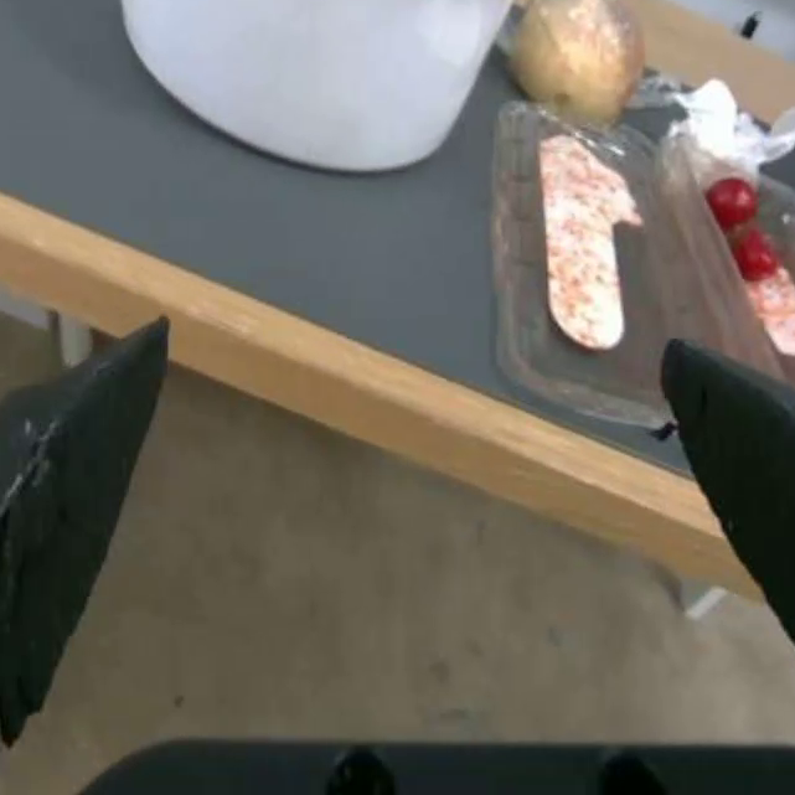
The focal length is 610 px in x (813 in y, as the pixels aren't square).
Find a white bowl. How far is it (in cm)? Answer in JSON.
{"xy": [318, 39], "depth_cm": 24.1}
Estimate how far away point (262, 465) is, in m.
1.14
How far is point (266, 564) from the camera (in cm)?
103.5
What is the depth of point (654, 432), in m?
0.26
